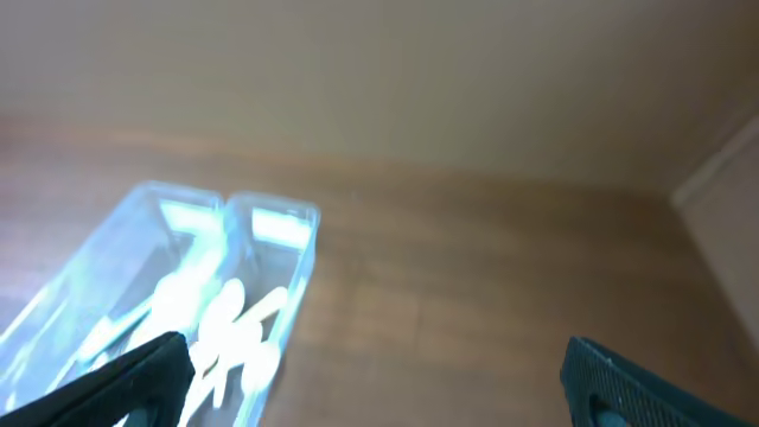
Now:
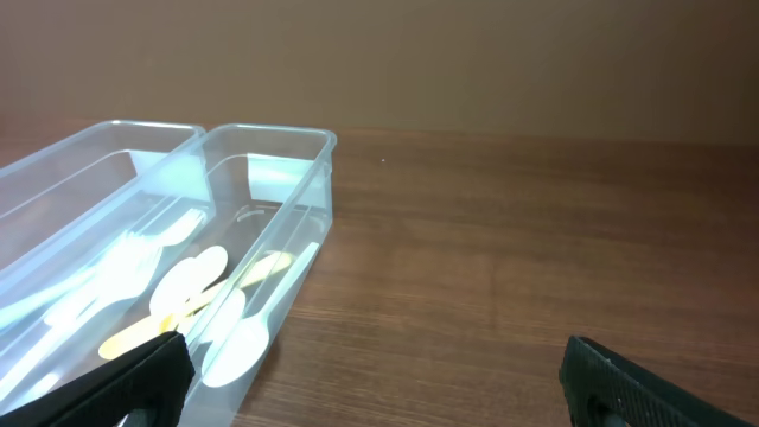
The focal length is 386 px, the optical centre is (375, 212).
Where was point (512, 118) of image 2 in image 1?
[456, 157]
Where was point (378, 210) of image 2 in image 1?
[348, 248]
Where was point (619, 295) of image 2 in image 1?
[495, 325]
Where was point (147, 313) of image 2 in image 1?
[197, 339]
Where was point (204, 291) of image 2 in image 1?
[235, 320]
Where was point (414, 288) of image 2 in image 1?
[369, 318]
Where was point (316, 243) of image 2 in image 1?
[304, 279]
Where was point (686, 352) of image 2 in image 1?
[520, 365]
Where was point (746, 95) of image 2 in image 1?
[624, 158]
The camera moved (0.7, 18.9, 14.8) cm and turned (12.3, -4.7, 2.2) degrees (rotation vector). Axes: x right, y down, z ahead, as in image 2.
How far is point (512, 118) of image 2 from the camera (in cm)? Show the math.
Match in image 1: (456, 157)
Lens distortion: small
Corrected for the turn = (456, 157) rotated by (-12.3, 4.7, -2.2) degrees = (488, 236)
Parallax in y = 236 - 118 = 118 px
Pixels from centre = 236 - 212 = 24 px
Depth = (focal length · move down - pixels from centre · move ahead) / parallax = (386 · 18.9 - 24 · 14.8) / 118 = (7295.4 - 355.2) / 118 = 6940.2 / 118 = 58.8 cm
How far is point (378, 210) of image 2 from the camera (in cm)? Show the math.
Match in image 1: (348, 248)
Lens distortion: small
Corrected for the turn = (348, 248) rotated by (-12.3, 4.7, -2.2) degrees = (382, 335)
Parallax in y = 335 - 210 = 125 px
Pixels from centre = 335 - 212 = 123 px
Depth = (focal length · move down - pixels from centre · move ahead) / parallax = (386 · 18.9 - 123 · 14.8) / 125 = (7295.4 - 1820.4) / 125 = 5475 / 125 = 43.8 cm
